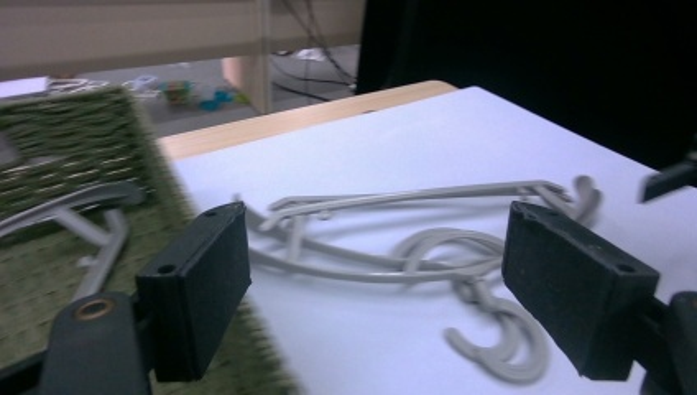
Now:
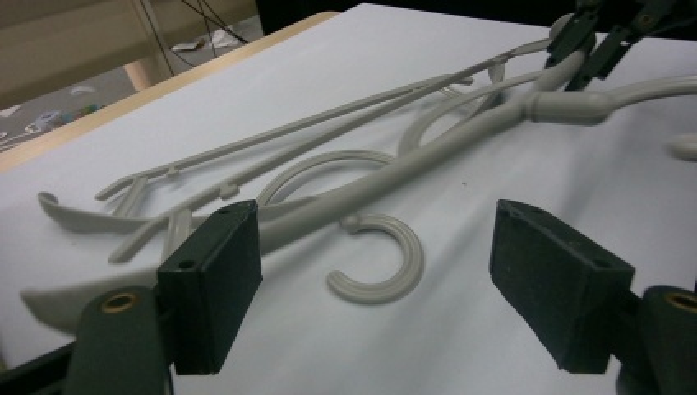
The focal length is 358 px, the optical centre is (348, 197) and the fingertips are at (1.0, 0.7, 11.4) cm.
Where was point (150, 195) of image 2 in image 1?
[307, 218]
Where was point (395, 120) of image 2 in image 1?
[504, 214]
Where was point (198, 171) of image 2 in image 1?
[344, 210]
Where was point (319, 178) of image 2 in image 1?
[443, 248]
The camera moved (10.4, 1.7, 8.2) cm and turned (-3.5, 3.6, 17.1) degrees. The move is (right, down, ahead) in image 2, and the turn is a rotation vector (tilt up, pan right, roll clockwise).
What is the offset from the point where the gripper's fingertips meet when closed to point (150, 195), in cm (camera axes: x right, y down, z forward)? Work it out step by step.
Same point in image 1: (307, 218)
Lens distortion: small
With the camera's turn undone = (307, 218) rotated by (3.5, -3.6, -17.1) degrees = (289, 211)
Shift in x = 289 - 150 = 139 px
Pixels from centre = 289 - 348 = -59 px
Depth = (focal length * move right - pixels from centre * move ahead) / shift = (358 * 10.4 - (-59) * 8.2) / 139 = (3723.2 - (-483.8)) / 139 = 4207 / 139 = 30.3 cm
Right of the camera ≈ -17.0 cm
Down from the camera ≈ -0.2 cm
From the fingertips = (right, down, depth) - fingertips = (-17.0, -0.2, 30.3) - (1.0, 0.7, 11.4) = (-18.0, -0.9, 18.9) cm
Would closing now pinch that exact spot? no
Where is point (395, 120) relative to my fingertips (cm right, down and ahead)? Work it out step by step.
Same point in image 1: (504, 214)
Lens distortion: small
With the camera's turn undone = (504, 214) rotated by (3.5, -3.6, -17.1) degrees = (474, 150)
Shift in x = 474 - 395 = 79 px
Pixels from centre = 474 - 348 = 126 px
Depth = (focal length * move right - pixels from centre * move ahead) / shift = (358 * 10.4 - 126 * 8.2) / 79 = (3723.2 - 1033.2) / 79 = 2690 / 79 = 34.1 cm
Right of the camera = (x - centre x) * depth / focal length = (395 - 348) * 34.1 / 358 = 4.5 cm
Down from the camera = (y - centre y) * depth / focal length = (120 - 197) * 34.1 / 358 = -7.3 cm
From the fingertips = (right, down, depth) - fingertips = (4.5, -7.3, 34.1) - (1.0, 0.7, 11.4) = (3.5, -8.0, 22.7) cm
Would closing now pinch that exact spot? no
